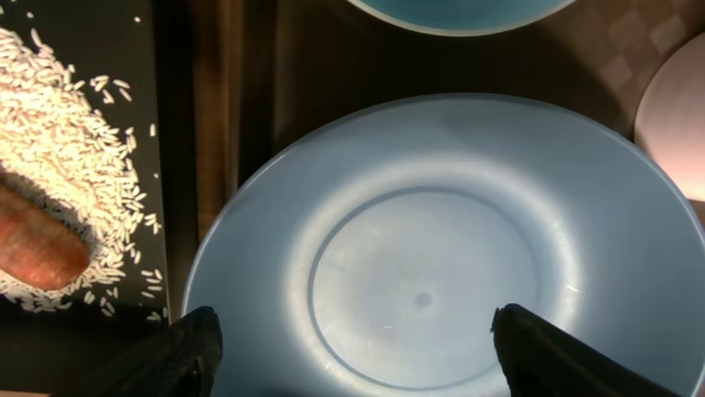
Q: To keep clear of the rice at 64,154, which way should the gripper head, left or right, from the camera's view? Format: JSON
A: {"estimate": "right"}
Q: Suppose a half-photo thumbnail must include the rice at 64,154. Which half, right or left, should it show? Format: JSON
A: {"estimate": "left"}
